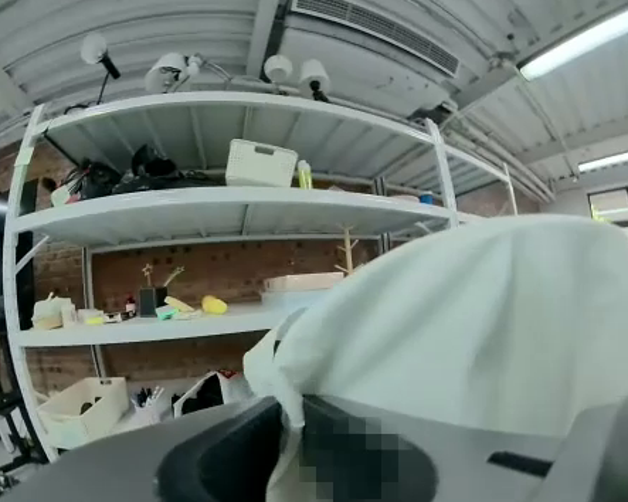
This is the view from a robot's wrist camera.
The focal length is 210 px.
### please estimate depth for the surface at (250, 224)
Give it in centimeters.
Maybe 104.5 centimeters.

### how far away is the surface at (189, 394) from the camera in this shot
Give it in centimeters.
Estimated at 61.6 centimeters.

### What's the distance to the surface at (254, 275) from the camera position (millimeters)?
Depth: 1271 millimeters.

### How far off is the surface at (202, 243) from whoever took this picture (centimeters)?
Estimated at 118.2 centimeters.

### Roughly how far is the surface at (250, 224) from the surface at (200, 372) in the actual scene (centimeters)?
93.2 centimeters

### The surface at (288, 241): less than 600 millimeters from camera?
No

